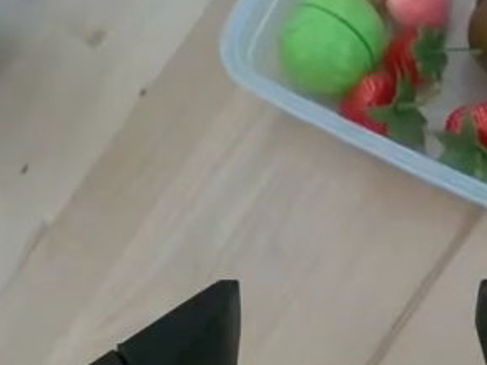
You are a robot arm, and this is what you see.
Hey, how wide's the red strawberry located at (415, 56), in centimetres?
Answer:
A gripper closing on the red strawberry located at (415, 56) needs an opening of about 3.1 cm.
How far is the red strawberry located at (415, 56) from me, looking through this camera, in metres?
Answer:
The red strawberry located at (415, 56) lies at roughly 0.256 m from the camera.
